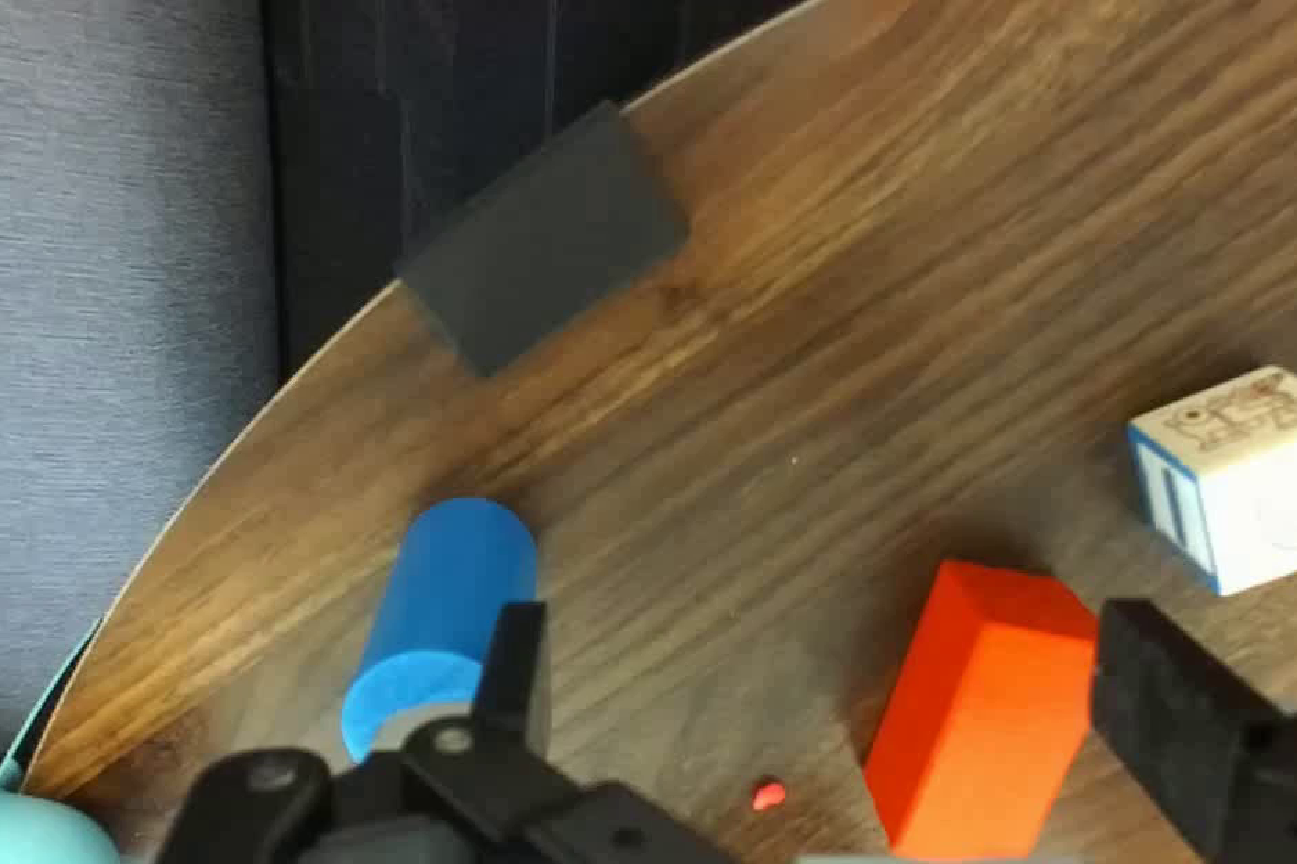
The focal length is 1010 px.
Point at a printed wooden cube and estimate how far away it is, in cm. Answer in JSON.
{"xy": [1261, 478], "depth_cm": 18.6}
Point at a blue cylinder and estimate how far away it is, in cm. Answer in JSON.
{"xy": [451, 597], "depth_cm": 18.1}
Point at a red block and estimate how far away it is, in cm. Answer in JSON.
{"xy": [984, 712], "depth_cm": 20.4}
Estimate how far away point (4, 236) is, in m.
0.52
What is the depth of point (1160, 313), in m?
0.20
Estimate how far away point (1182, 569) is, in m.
0.23
